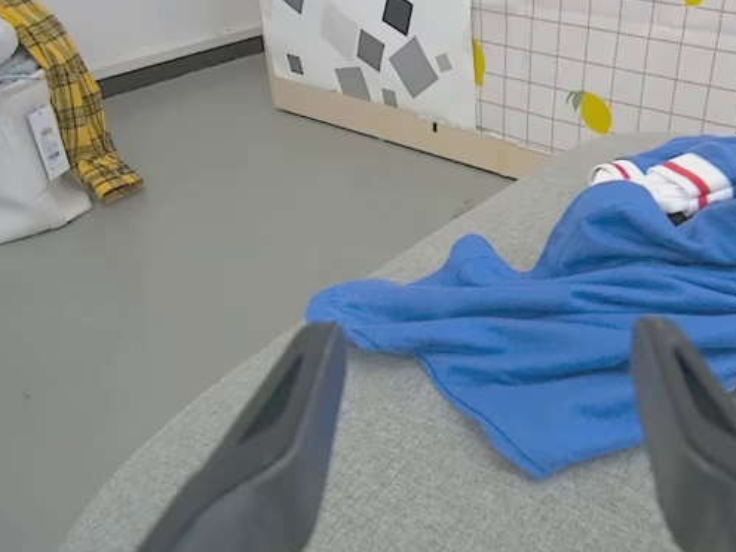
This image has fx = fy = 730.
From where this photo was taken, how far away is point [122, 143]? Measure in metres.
1.622m

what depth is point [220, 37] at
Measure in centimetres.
199.7cm

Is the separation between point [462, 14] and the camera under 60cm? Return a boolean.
False

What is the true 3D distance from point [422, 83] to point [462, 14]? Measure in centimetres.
16.3cm

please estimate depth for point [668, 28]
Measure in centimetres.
97.3cm

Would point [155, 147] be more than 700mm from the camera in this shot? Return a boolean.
True

